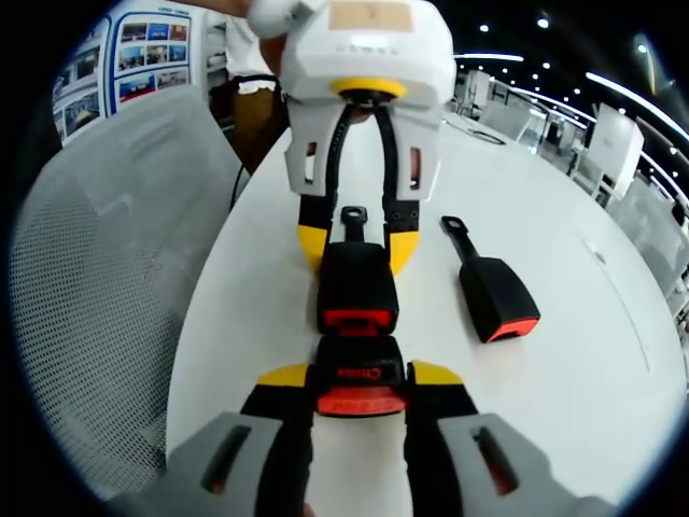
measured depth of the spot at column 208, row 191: 234 mm
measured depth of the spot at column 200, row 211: 219 mm
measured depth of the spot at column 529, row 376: 118 mm
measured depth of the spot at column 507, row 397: 110 mm
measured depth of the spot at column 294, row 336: 145 mm
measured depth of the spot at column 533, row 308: 128 mm
